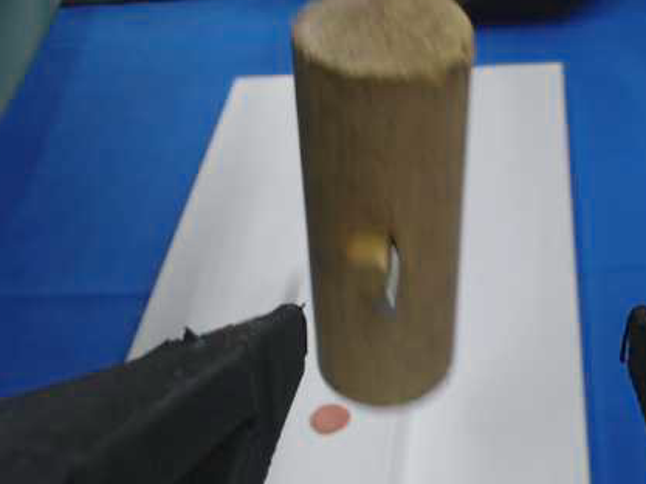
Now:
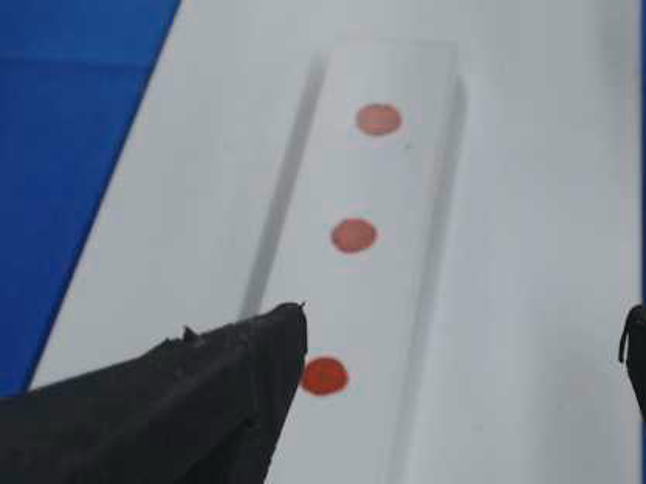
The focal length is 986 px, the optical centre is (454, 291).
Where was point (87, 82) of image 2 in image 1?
[92, 310]
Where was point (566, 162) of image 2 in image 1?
[514, 345]
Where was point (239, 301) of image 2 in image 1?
out of view
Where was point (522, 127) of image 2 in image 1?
[475, 319]
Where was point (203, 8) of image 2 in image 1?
[193, 241]
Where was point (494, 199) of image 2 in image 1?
[454, 381]
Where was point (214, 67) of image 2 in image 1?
[204, 289]
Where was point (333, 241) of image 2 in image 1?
[312, 426]
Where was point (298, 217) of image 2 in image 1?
hidden
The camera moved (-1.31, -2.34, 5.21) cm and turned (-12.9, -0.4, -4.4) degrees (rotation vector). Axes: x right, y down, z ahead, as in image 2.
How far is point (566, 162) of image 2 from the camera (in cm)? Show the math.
Same point in image 1: (514, 345)
Lens distortion: small
With the camera's turn undone = (514, 345) rotated by (12.9, 0.4, 4.4) degrees = (526, 126)
Parallax in x = 526 - 566 = -40 px
Pixels from centre = 526 - 454 = 72 px
Depth = (focal length · move right - pixels from centre · move ahead) / parallax = (986 · (-1.31) - 72 · 5.21) / (-40) = (-1291.66 - 375.12) / (-40) = -1666.78 / (-40) = 41.7 cm
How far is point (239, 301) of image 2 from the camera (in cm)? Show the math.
Same point in image 1: out of view, so can't triangulate
Estimated depth ≈ 37.9 cm
